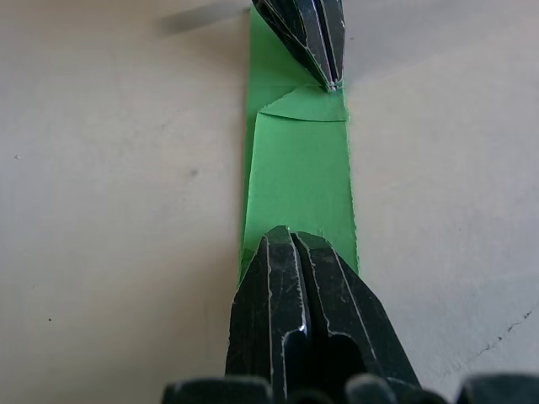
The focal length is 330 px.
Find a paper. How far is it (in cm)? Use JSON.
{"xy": [298, 188], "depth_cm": 11.3}
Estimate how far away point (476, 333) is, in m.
0.09
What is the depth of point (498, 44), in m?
0.13
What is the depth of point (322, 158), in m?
0.12
